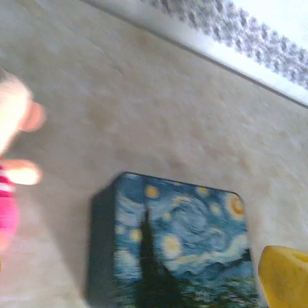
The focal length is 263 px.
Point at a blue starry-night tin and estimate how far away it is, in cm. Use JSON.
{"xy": [178, 253], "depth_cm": 25.1}
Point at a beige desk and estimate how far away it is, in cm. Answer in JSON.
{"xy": [138, 113], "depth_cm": 39.3}
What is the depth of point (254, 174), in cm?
47.7
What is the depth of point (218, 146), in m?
0.456
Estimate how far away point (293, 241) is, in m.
0.461
